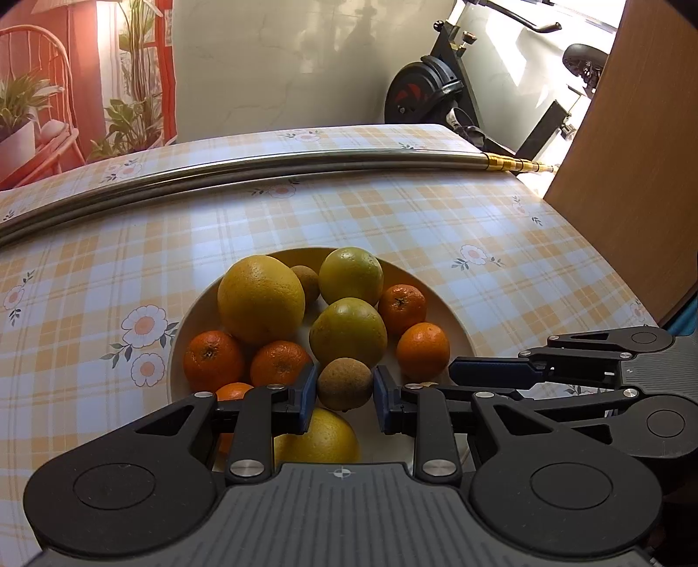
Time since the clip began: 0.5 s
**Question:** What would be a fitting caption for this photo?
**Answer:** Robot gripper over a fruit plate

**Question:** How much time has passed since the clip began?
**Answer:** 0.5 seconds have passed since the clip began.

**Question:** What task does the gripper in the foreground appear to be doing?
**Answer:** It seems to be picking up or placing a round brown item at a plate of fruit.

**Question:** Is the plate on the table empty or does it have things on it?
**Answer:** Full of fruit

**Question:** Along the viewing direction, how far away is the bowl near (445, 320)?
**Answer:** Approx. 8.9 inches.

